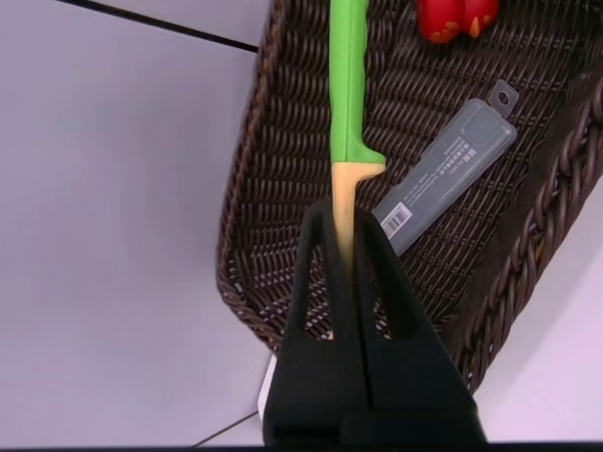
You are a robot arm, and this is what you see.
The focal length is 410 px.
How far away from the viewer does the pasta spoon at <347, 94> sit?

~10.8 centimetres.

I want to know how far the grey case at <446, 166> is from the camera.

~25.7 centimetres.

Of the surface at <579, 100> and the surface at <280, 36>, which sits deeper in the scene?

The surface at <280, 36>.

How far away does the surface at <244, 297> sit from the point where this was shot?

~30.9 centimetres.

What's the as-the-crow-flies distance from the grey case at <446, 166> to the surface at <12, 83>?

~23.8 centimetres.

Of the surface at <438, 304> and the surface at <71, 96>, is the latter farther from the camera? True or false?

False.

